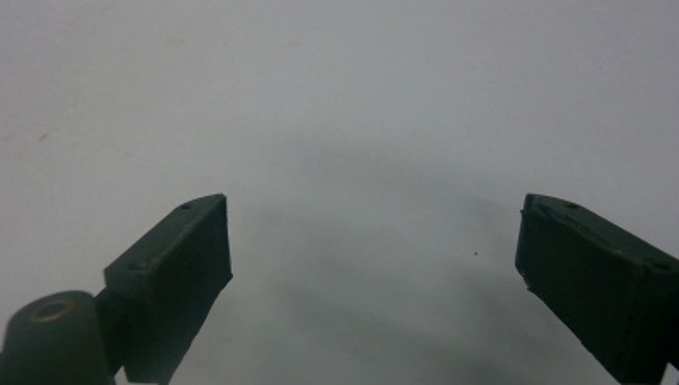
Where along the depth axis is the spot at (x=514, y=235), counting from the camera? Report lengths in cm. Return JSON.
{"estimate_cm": 12.2}
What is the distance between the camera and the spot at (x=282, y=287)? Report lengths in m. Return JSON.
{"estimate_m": 0.120}
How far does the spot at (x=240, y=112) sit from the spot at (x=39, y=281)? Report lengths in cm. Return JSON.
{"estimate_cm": 9.4}
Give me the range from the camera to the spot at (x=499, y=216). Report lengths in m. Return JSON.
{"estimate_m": 0.125}
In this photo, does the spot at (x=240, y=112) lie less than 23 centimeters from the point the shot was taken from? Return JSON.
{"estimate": true}
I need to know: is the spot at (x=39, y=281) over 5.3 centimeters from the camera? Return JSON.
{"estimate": true}
